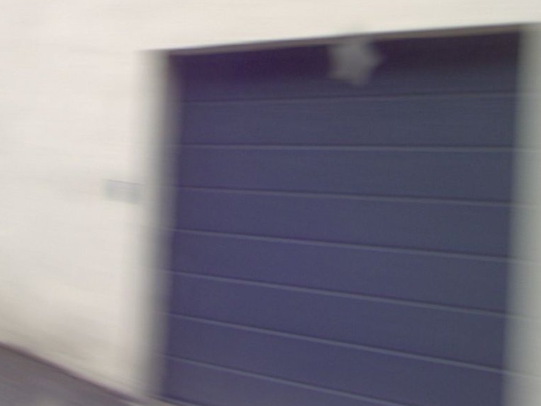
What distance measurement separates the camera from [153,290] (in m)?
4.64

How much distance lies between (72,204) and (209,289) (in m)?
1.16

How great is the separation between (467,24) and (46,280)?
3.18 meters

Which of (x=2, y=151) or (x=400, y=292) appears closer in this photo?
(x=400, y=292)

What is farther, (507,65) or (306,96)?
(306,96)

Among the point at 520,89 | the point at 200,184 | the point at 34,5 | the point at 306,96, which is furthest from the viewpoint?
the point at 34,5

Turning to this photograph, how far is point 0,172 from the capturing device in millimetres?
5084

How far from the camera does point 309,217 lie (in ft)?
13.8

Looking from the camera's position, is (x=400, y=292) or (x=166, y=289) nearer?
(x=400, y=292)

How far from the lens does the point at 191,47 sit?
172 inches

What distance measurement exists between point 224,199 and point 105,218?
847 mm

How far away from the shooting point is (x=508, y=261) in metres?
3.73

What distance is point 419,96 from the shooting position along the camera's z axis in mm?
3933

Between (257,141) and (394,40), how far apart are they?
991 millimetres

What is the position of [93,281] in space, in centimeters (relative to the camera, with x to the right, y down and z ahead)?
(-121, 51, 464)

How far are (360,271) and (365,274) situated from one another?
0.03 metres

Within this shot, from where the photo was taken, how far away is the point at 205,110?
4533mm

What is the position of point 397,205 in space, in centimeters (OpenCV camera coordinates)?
(69, 1, 397)

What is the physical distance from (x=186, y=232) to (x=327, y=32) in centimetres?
156

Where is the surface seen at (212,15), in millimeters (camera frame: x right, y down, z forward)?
(-367, -1128, 4321)

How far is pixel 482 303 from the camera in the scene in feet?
12.5

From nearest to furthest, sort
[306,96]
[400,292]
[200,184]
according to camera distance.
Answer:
[400,292], [306,96], [200,184]

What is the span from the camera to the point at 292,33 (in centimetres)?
407
